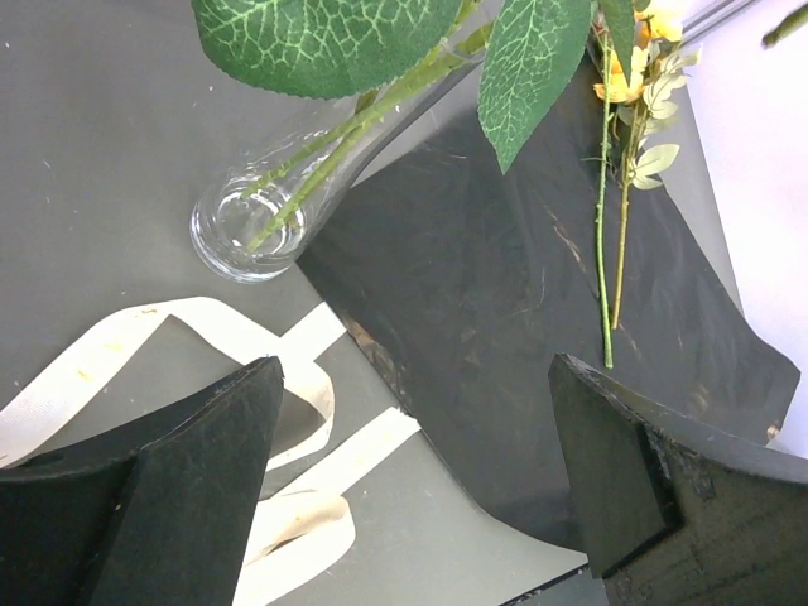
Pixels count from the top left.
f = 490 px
| the vase at (x=234, y=211) lateral side relative to the gripper | left |
| forward gap from the gripper tips along the approach axis to the vase at (x=234, y=211) | 152 mm |
